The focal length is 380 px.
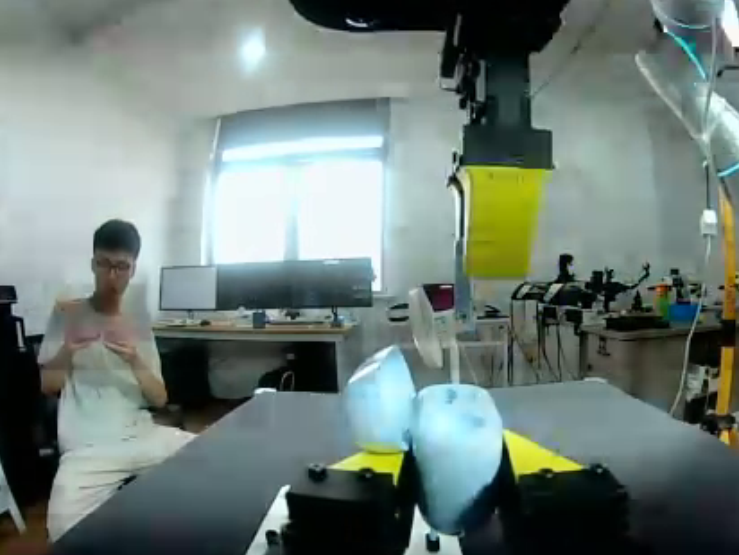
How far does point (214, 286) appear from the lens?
8.614 ft

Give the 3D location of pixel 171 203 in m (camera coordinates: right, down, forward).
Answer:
(-1.748, -0.628, 2.916)

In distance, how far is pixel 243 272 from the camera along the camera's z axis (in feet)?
8.583

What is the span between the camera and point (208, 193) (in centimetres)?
304.4

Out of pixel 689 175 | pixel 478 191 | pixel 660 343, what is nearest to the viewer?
pixel 478 191

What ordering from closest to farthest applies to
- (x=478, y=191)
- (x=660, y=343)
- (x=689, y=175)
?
(x=478, y=191)
(x=660, y=343)
(x=689, y=175)

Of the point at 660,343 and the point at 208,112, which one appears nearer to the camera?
the point at 660,343

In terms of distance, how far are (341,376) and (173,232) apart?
2043 mm

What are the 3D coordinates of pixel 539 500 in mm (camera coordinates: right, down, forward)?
(33, 47, 63)

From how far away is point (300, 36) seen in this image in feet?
6.783

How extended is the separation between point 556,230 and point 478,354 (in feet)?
3.682

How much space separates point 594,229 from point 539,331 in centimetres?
101.8

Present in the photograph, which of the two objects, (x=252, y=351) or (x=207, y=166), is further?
(x=207, y=166)

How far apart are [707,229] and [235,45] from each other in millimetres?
2689

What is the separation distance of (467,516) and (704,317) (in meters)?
2.111

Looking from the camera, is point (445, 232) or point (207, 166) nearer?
point (445, 232)

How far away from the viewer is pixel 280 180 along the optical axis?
3.038m

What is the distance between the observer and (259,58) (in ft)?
7.390

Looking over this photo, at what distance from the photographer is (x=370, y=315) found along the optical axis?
2.660 meters

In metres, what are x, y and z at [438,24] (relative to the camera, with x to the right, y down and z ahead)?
(0.022, -0.104, 0.128)

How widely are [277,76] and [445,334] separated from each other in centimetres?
225.5

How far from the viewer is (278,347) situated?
2.605m

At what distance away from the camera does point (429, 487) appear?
0.303 feet
